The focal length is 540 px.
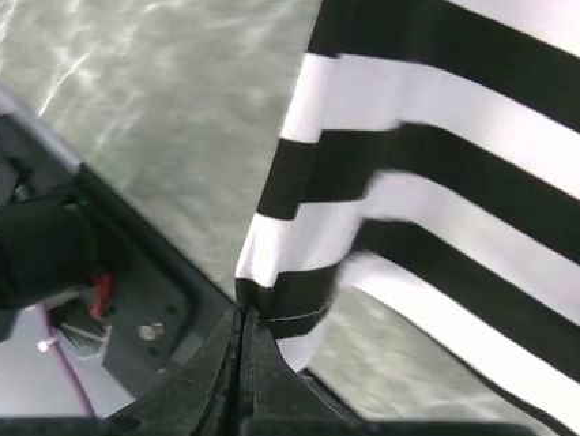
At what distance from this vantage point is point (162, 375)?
0.334 metres

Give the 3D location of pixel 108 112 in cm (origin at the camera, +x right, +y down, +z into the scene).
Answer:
(-10.5, -6.0, 30.7)

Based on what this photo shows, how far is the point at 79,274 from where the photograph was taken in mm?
320

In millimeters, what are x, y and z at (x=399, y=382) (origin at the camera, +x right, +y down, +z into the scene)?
(51, 76, 245)

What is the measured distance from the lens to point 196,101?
26.9cm

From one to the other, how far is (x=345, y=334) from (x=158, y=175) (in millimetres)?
135

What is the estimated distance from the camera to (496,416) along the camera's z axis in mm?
223

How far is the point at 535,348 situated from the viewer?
20.3 cm

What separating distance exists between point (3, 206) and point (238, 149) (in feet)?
0.493

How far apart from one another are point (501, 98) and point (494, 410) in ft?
0.417

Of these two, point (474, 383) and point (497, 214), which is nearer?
point (497, 214)

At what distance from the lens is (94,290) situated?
1.121 ft

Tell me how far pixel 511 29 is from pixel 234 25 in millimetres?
120

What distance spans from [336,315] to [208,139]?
0.353ft

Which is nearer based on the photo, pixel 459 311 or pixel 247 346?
pixel 247 346

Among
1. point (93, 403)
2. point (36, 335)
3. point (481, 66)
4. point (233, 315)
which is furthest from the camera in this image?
point (36, 335)

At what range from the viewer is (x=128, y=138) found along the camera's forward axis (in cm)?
30.4

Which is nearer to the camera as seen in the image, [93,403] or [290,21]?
[290,21]

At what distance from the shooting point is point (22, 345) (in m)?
0.441

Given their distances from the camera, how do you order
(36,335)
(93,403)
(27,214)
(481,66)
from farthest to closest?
(36,335) > (93,403) > (27,214) > (481,66)

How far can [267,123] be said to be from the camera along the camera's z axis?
9.80 inches

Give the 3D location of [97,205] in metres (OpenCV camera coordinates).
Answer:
(-0.120, -0.008, 0.329)

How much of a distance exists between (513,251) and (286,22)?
0.130 m
